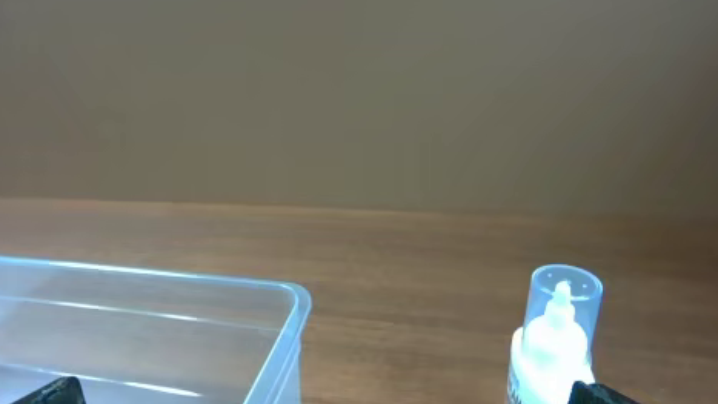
Seen from the camera, the point at [598, 294] lies at a depth of 0.219 m.
From the camera's viewpoint, the farther of the point at [322, 72] and the point at [80, 309] is the point at [322, 72].
The point at [134, 323] has a depth from the camera of 0.328 m.
In the real scene, the point at [254, 6] and the point at [322, 72] are separated by 0.103 m, point to point.
The camera sees the point at [254, 6] at a depth of 0.560 m.
